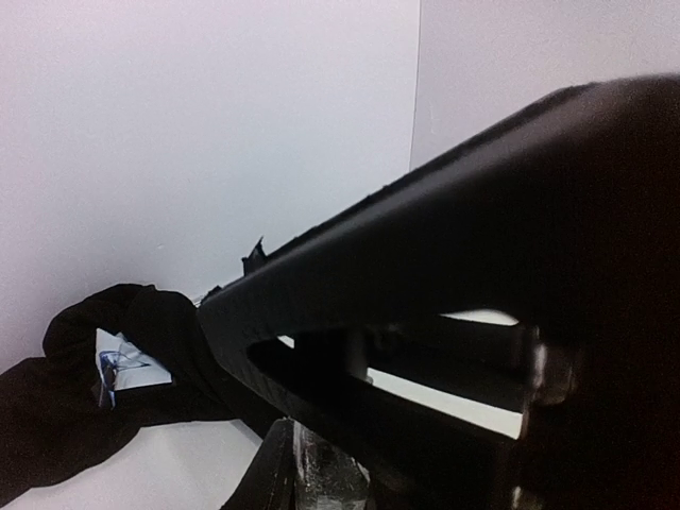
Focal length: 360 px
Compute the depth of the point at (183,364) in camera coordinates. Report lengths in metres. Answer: Roughly 0.335m.
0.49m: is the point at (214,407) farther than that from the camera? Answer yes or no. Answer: No.
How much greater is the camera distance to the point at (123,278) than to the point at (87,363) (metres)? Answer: I'd say 0.114m.
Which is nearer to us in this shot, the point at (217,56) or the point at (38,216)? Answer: Going with the point at (38,216).
